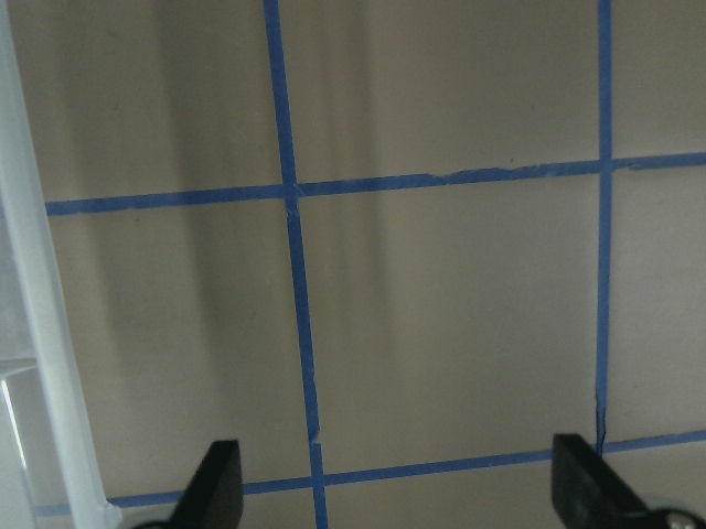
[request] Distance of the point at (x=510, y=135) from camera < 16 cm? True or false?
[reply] False.
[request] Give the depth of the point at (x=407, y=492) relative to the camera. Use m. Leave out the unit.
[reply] 0.44
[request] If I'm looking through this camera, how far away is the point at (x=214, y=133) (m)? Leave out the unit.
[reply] 0.36
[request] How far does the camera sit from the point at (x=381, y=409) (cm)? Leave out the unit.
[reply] 42
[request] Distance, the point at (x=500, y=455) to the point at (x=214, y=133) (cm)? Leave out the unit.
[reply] 35
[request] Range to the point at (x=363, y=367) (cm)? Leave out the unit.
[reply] 41
